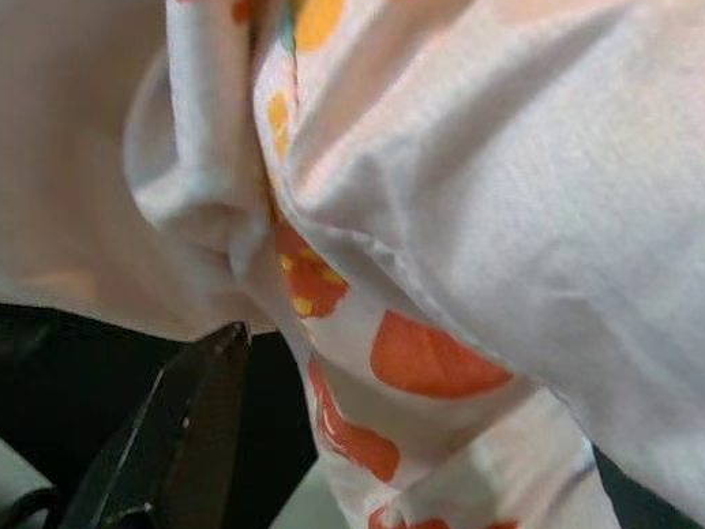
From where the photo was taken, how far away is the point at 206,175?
0.085m

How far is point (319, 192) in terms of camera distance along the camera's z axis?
6.9 cm

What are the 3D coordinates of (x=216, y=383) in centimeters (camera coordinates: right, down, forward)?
(-2.1, 1.8, 8.4)

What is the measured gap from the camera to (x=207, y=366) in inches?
3.40

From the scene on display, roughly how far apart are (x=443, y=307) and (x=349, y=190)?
0.020m

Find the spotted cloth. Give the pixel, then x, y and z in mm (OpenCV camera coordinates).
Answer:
(472, 220), at (14, -5, 62)

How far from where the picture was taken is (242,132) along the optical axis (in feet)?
0.275

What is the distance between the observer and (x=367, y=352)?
4.80 inches

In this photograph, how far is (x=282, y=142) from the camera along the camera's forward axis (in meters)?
0.074

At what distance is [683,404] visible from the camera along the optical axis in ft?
0.193

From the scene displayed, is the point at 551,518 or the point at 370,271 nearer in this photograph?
the point at 370,271

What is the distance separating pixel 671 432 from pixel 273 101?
65 millimetres

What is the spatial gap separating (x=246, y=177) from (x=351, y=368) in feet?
0.173

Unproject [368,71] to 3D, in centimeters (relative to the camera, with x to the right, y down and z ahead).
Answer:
(0.2, -2.3, 6.5)

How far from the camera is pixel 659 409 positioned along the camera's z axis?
0.061 m

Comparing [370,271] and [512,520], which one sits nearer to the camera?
[370,271]

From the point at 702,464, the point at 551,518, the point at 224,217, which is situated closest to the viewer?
the point at 702,464

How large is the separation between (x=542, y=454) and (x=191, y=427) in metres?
0.097
